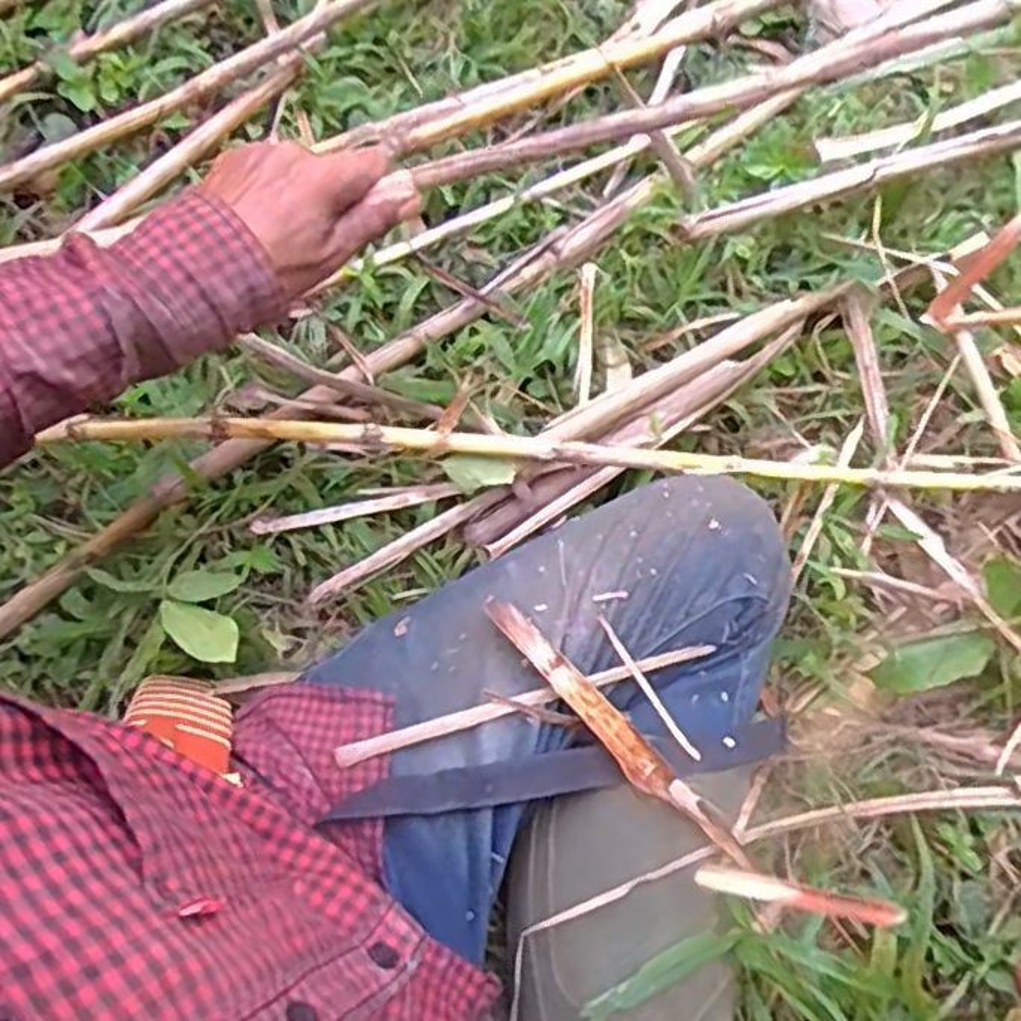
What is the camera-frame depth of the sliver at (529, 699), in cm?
53.1
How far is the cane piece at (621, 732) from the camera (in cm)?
53.1
